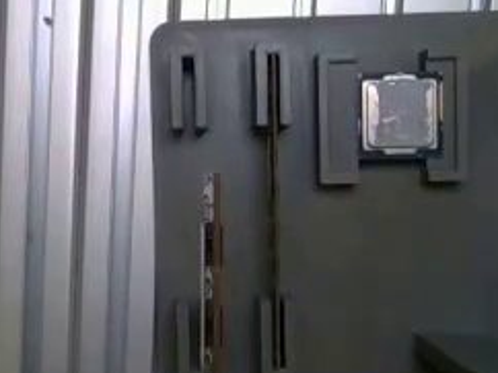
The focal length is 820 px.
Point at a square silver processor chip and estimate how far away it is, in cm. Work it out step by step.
Location: (402, 114)
Edges: (399, 75), (399, 153)
Span in the image = 153 - 75 = 78 px
Actual span ≈ 3.3 cm
Depth = focal length × actual span / span in the image = 820 × 3.3 / 78 = 34.7 cm
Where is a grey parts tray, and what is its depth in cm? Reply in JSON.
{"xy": [398, 248], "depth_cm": 36.2}
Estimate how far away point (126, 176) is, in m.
0.370
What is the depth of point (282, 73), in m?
0.339
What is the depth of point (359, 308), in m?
0.365
